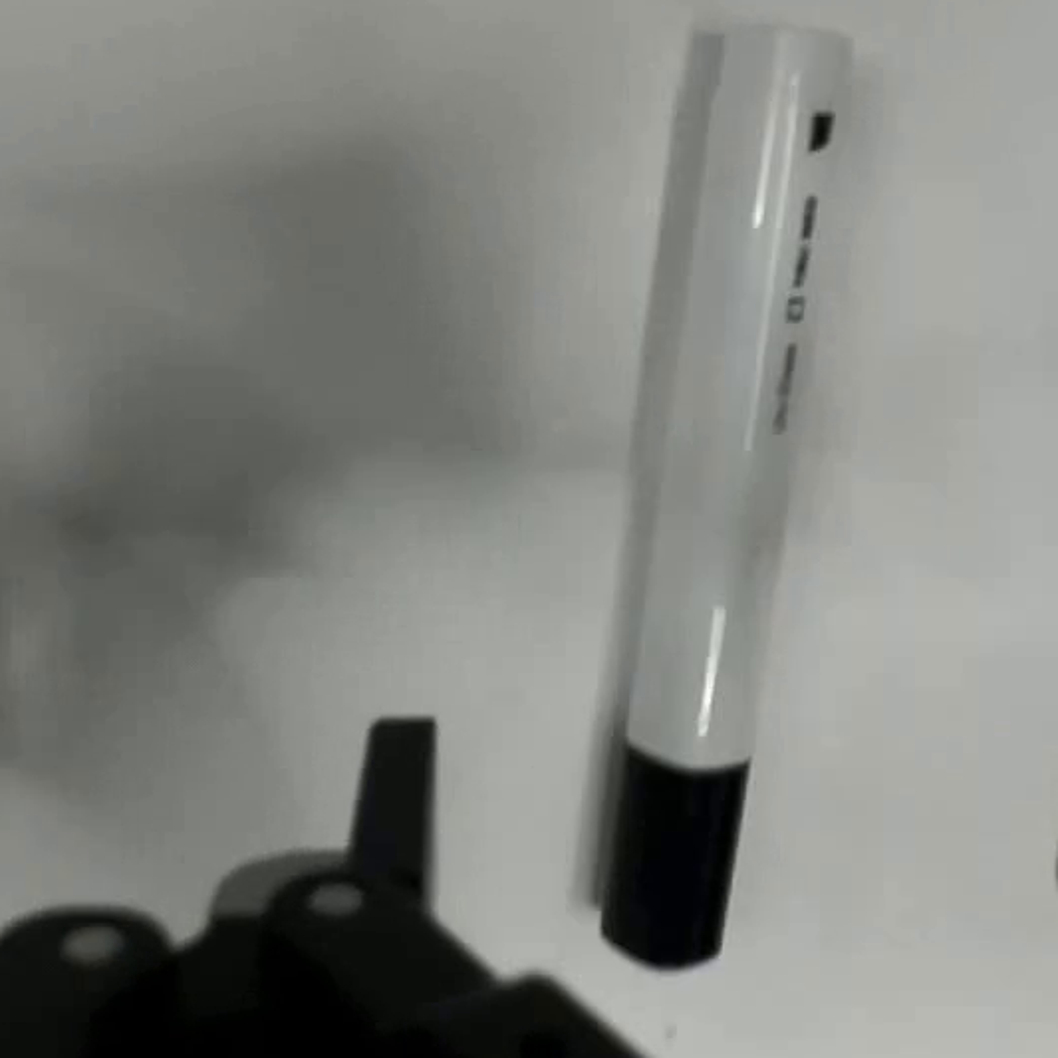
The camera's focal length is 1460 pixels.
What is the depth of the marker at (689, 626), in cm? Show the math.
True size: about 14.2 cm
Endpoints: (642, 961), (775, 28)
Size in pixels = sqrt((775 - 642)^2 + (961 - 28)^2) = 942 px
Depth = focal length * true size / size in pixels = 1460 * 14.2 / 942 = 22.0 cm
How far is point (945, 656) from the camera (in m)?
0.244
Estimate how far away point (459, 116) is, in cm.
20.1
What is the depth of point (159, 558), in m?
0.213
